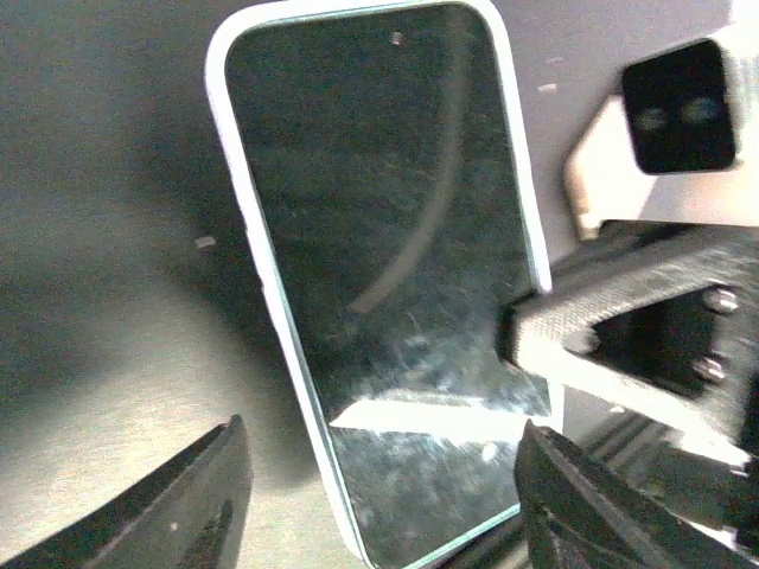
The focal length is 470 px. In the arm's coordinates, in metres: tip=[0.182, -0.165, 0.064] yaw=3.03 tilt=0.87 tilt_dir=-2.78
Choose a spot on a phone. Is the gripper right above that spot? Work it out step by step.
Phone: at (368, 117)
Going straight down, the gripper lands at: (311, 419)
Gap right in the picture ≈ 0.010 m
Gap up in the picture ≈ 0.071 m
Picture right, in the arm's axes = (cos(yaw), sin(yaw)) = (cos(3.03), sin(3.03)) = (-0.994, 0.111)
Picture up, in the arm's axes = (-sin(yaw), cos(yaw)) = (-0.111, -0.994)
Move = gap right * picture right + gap up * picture up = 0.010 * (-0.994, 0.111) + 0.071 * (-0.111, -0.994) = (-0.018, -0.069) m
New position = tip + move = (0.182, -0.165) + (-0.018, -0.069) = (0.164, -0.234) m
Distance to move = sqrt((-0.018)^2 + (-0.069)^2) = 0.071 m
Lined up (within 0.02 m)? 0.071 >= 0.02, so no
